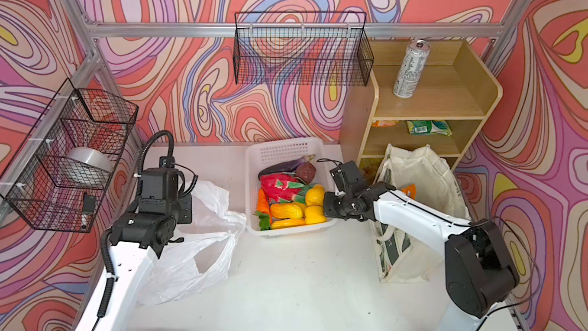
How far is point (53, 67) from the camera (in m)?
0.807
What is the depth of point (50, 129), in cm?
73.4
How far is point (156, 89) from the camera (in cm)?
109.4
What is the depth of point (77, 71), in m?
0.890
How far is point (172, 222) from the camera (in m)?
0.565
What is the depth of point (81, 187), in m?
0.760
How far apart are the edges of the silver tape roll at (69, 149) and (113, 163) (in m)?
0.102
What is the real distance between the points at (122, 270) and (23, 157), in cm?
42.3
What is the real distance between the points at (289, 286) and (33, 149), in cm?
69.7
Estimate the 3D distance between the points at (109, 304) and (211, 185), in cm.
43.2
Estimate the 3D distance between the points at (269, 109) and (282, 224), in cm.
45.0
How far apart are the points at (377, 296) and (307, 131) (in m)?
0.653
